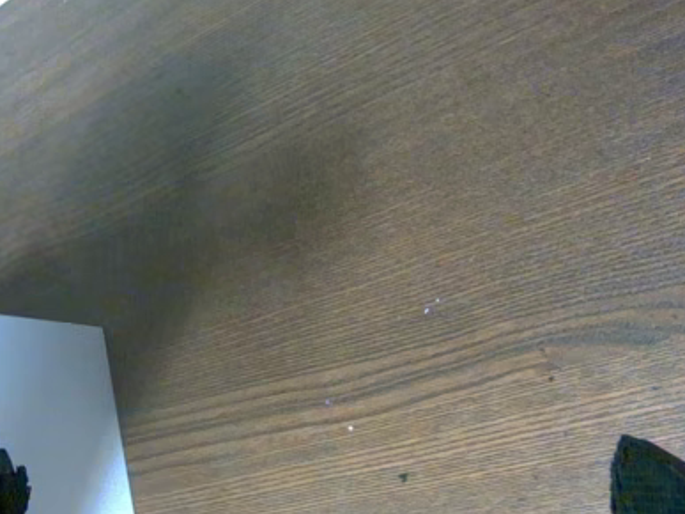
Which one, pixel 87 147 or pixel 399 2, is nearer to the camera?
pixel 399 2

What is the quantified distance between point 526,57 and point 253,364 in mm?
224

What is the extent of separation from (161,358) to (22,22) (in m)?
0.335

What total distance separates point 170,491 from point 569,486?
220 mm

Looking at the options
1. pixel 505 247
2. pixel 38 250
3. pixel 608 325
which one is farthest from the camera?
pixel 38 250

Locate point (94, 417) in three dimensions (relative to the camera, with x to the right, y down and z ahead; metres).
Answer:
(-0.154, 0.099, 0.340)

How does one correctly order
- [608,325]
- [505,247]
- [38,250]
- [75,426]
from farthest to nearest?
[38,250] > [75,426] > [505,247] > [608,325]

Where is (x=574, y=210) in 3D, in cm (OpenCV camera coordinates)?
(11.1, -2.2, 28.9)

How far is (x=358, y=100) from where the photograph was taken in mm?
343

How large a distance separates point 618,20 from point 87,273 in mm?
355

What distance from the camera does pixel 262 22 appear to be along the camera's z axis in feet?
1.248

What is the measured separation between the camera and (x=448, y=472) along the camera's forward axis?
28.4 cm

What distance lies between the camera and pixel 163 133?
39.2cm

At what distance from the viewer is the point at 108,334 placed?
0.375 metres

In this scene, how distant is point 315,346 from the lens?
1.054 feet

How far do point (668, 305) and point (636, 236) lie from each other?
0.111 feet

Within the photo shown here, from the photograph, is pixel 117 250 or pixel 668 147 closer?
pixel 668 147

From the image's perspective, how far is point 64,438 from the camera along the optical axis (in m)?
0.313

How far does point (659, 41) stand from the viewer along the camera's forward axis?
0.290m

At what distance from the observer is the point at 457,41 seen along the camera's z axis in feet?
1.076

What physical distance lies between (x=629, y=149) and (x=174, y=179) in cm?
26.7

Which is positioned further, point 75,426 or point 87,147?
point 87,147

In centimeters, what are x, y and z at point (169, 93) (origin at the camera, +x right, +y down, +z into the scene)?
(-12.3, -11.5, 39.8)
